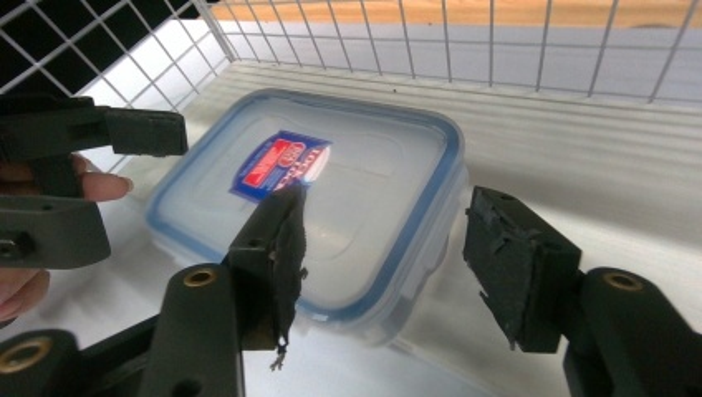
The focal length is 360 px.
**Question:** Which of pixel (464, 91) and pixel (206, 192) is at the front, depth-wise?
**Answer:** pixel (206, 192)

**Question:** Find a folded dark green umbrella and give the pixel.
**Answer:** no folded dark green umbrella in view

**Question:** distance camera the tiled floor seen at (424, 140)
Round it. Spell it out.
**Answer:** not found

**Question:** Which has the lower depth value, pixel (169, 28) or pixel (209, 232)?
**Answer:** pixel (209, 232)

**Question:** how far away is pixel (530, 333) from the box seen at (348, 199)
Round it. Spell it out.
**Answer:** six centimetres

